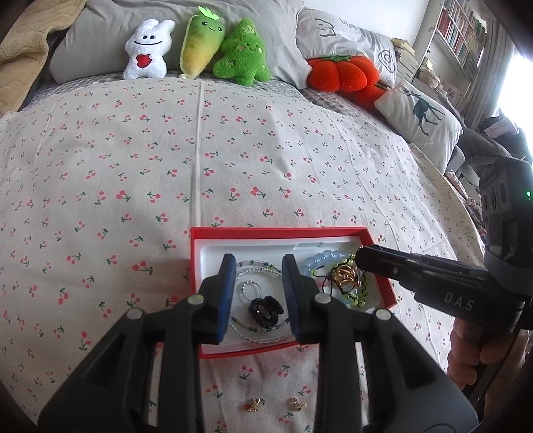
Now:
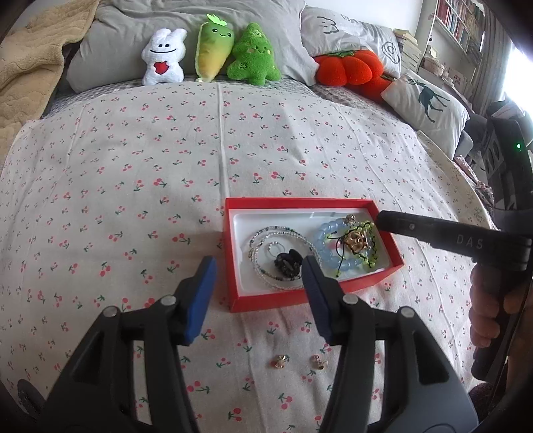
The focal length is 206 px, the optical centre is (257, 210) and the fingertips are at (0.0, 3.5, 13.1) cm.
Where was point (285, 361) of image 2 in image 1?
[260, 404]
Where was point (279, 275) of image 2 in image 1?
[253, 326]
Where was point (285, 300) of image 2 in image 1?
[260, 349]
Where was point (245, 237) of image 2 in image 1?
[214, 270]
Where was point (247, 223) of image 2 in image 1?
[218, 256]
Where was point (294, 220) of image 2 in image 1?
[274, 252]
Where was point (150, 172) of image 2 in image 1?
[113, 182]
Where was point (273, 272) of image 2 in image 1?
[246, 321]
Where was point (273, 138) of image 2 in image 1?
[257, 146]
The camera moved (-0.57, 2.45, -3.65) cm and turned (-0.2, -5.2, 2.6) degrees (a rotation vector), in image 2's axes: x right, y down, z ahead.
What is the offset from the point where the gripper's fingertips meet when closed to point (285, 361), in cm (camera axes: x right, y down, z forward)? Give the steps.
In image 1: (260, 404)
Lens distortion: too large to triangulate
Estimated depth ≈ 14.8 cm
Right of the camera ≈ 2.5 cm
Down from the camera ≈ 13.7 cm
From the fingertips = (right, down, depth) - fingertips = (2.5, 13.7, 14.8) - (0.0, 3.5, 13.1) = (2.5, 10.2, 1.7) cm
Would closing now pinch that exact spot? no
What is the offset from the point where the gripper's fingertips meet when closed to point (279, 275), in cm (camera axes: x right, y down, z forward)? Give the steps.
In image 1: (253, 326)
Lens distortion: too large to triangulate
Estimated depth ≈ 16.0 cm
Right of the camera ≈ 1.8 cm
Down from the camera ≈ 5.3 cm
From the fingertips = (right, down, depth) - fingertips = (1.8, 5.3, 16.0) - (0.0, 3.5, 13.1) = (1.8, 1.8, 2.9) cm
Would closing now pinch that exact spot? no
